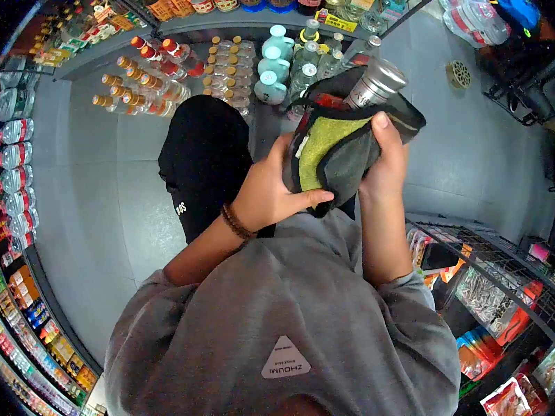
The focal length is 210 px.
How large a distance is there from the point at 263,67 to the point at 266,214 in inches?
19.74

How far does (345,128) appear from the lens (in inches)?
6.12

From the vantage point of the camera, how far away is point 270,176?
9.89 inches

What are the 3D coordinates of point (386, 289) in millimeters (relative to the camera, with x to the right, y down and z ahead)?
(165, 124, 277)

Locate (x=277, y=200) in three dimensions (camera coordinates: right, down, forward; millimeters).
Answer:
(0, -9, 257)

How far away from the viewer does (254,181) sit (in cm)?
26.2

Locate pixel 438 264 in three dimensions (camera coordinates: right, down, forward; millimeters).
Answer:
(518, 178, 524)

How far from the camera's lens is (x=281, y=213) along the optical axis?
0.262 metres

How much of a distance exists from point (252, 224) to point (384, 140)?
18.1cm

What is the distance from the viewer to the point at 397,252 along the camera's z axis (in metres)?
0.268

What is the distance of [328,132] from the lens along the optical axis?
16.2 centimetres

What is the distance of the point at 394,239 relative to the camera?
0.847 feet

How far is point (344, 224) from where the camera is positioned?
45.1cm

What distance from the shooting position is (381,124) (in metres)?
0.158

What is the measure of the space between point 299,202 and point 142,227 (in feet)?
2.750
